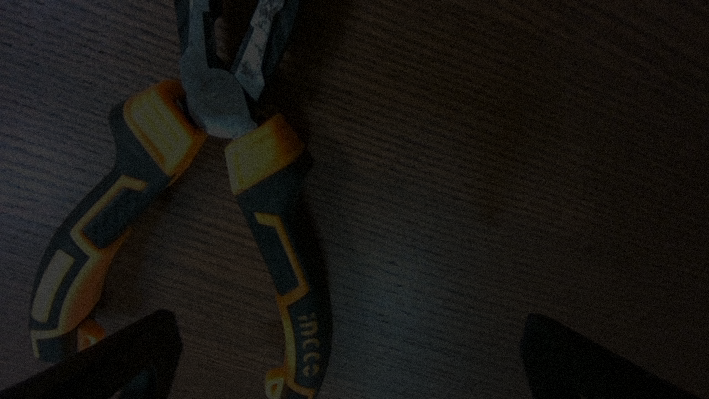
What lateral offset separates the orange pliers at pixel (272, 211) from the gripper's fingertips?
Left 2.0 cm.
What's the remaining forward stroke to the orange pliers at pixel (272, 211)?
About 1.0 cm.
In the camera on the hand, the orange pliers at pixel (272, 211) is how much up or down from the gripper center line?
Up 3.0 cm.
